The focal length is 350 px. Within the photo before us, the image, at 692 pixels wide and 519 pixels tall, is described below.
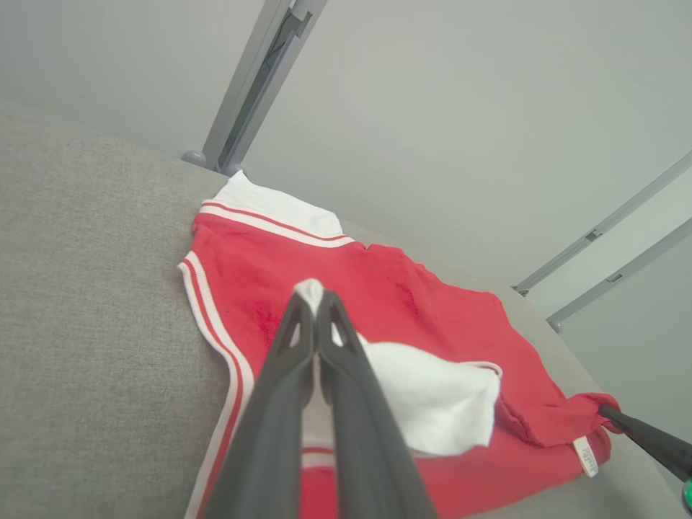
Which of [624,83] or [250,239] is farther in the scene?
[624,83]

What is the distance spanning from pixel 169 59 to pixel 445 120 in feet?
1.549

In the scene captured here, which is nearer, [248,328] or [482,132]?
[248,328]

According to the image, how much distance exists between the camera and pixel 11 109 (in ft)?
0.745

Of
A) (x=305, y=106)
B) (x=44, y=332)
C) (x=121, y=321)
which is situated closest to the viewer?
(x=44, y=332)

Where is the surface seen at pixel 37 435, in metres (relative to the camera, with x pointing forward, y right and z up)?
(0.115, -0.112, -0.064)

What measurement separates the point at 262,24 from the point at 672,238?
3.570 feet

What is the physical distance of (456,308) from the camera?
38.5 cm

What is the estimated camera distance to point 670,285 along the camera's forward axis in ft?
3.029

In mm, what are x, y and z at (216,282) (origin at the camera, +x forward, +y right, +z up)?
(207, -77, -14)

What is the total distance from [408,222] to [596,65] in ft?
1.473

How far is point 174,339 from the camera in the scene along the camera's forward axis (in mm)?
174

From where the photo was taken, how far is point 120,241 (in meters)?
0.198

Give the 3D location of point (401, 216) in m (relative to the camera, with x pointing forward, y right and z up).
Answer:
(0.818, 0.127, 0.096)

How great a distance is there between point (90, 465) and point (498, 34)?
73.1cm

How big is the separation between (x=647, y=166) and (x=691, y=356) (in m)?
0.478

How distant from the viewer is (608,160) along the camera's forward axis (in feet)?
2.830

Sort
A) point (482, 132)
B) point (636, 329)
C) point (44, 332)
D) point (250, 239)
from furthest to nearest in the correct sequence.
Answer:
point (636, 329) > point (482, 132) > point (250, 239) > point (44, 332)

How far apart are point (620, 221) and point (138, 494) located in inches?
49.43

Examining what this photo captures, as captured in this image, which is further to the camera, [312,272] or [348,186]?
[348,186]

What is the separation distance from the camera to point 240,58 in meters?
0.504

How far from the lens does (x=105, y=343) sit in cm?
15.2

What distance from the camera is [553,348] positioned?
0.567m
